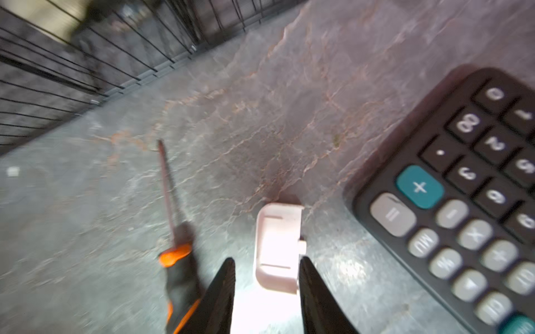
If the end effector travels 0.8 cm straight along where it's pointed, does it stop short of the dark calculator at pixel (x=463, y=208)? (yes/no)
Yes
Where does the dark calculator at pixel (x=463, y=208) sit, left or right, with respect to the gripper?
right
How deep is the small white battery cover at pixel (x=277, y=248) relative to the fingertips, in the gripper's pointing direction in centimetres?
2.7
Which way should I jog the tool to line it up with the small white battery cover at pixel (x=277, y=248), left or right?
right
